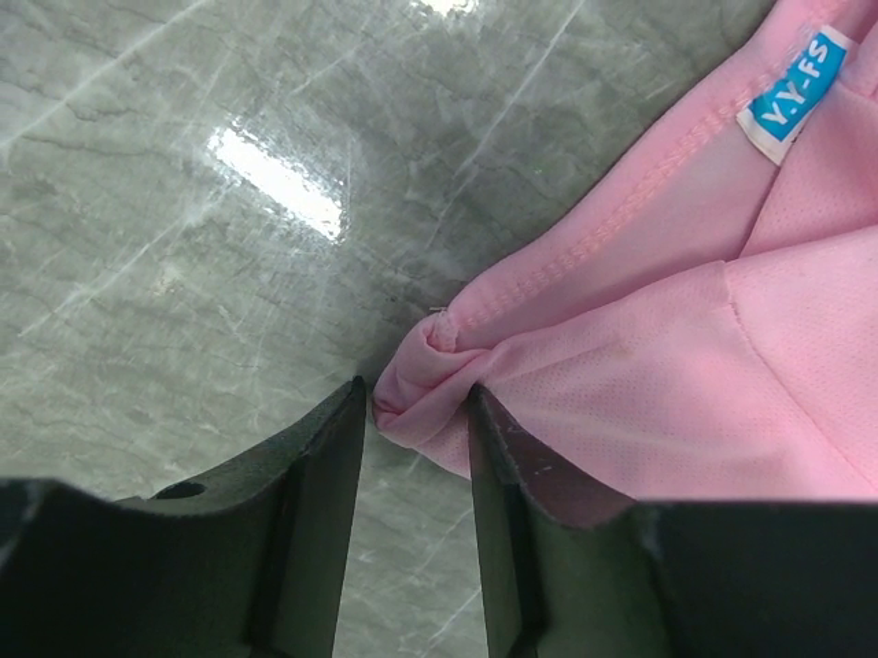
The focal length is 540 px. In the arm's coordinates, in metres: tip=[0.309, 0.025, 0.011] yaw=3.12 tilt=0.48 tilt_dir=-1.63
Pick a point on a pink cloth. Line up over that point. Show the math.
Pink cloth: at (681, 336)
Spot straight below the gripper: (415, 396)
Gap right in the image ~ 0.070 m
Gap up in the image ~ 0.020 m
Image right, in the arm's axes = (cos(yaw), sin(yaw)) = (cos(3.12), sin(3.12)) = (-1.000, 0.022)
Image up, in the arm's axes = (-sin(yaw), cos(yaw)) = (-0.022, -1.000)
Move = gap right * image right + gap up * image up = 0.070 * (-1.000, 0.022) + 0.020 * (-0.022, -1.000) = (-0.070, -0.018) m
Goal = tip + move = (0.309, 0.025) + (-0.070, -0.018) = (0.239, 0.007) m
Distance to move = sqrt((-0.070)**2 + (-0.018)**2) = 0.072 m
Lined up to begin with (within 0.02 m)? 0.072 >= 0.02, so no
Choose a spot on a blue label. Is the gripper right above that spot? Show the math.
Blue label: at (778, 110)
Spot straight below the gripper: (415, 396)
Gap right in the image ~ 0.080 m
Gap up in the image ~ 0.074 m
Image right, in the arm's axes = (cos(yaw), sin(yaw)) = (cos(3.12), sin(3.12)) = (-1.000, 0.022)
Image up, in the arm's axes = (-sin(yaw), cos(yaw)) = (-0.022, -1.000)
Move = gap right * image right + gap up * image up = 0.080 * (-1.000, 0.022) + 0.074 * (-0.022, -1.000) = (-0.082, -0.072) m
Goal = tip + move = (0.309, 0.025) + (-0.082, -0.072) = (0.227, -0.047) m
Distance to move = sqrt((-0.082)**2 + (-0.072)**2) = 0.109 m
Lined up (within 0.02 m)? 0.109 >= 0.02, so no
